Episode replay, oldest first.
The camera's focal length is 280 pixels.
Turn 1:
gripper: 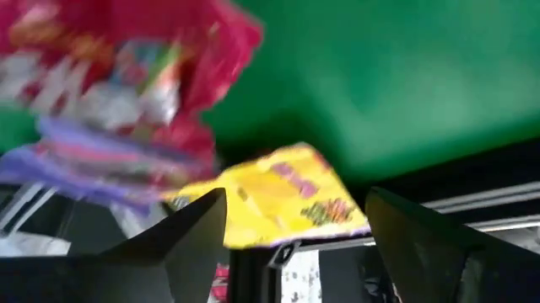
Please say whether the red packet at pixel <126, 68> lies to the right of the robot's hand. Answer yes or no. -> no
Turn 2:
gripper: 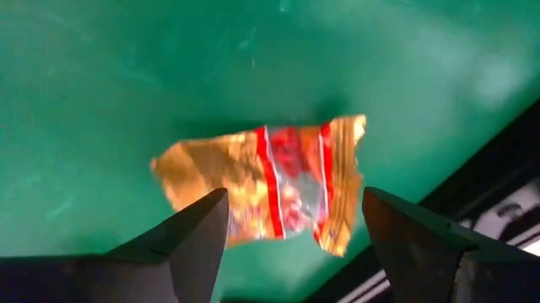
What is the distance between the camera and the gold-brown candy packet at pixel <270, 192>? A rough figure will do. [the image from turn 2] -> 11 cm
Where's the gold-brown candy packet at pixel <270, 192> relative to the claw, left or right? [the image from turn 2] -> left
